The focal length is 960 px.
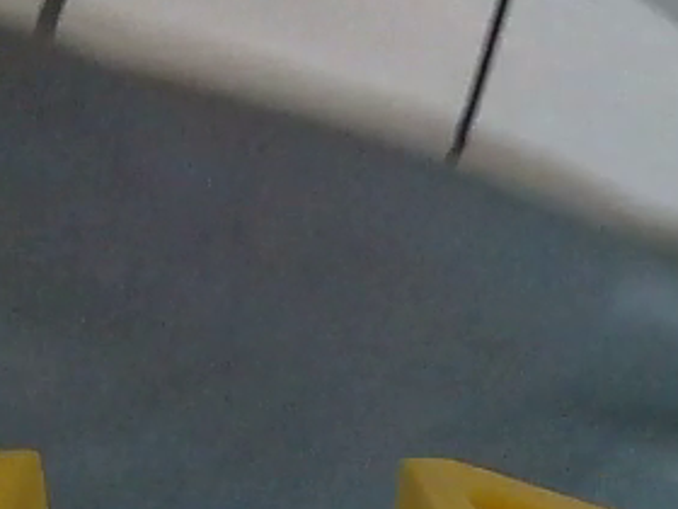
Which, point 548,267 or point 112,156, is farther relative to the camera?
point 548,267

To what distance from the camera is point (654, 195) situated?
26.4 centimetres

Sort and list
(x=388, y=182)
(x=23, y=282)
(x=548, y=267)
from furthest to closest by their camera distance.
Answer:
(x=548, y=267) → (x=388, y=182) → (x=23, y=282)

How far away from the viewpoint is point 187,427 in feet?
0.618

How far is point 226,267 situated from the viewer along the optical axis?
0.623ft

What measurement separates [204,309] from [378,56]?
2.60 inches

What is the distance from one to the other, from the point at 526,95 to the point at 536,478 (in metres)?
0.092

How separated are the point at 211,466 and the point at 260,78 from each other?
0.077m

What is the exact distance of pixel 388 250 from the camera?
0.213m

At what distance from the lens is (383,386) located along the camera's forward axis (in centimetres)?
21.6

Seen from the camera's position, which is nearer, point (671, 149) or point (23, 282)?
point (23, 282)

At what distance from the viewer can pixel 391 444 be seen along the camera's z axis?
218 mm

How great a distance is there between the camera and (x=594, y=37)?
24.4cm

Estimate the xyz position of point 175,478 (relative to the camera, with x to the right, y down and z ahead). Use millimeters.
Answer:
(-32, 43, 188)

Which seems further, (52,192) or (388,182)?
(388,182)

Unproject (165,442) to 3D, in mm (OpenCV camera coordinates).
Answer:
(-33, 36, 186)

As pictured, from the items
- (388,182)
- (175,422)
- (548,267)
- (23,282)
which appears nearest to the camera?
(23,282)

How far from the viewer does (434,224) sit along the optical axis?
22.0cm

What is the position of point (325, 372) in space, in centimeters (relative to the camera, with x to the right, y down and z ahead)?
(-0.3, 2.4, 20.6)

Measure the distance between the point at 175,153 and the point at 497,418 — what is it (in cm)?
10.4

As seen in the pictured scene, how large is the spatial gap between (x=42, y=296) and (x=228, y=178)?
0.143 feet

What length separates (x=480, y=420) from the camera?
0.233 m

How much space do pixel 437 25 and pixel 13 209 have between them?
0.104 metres
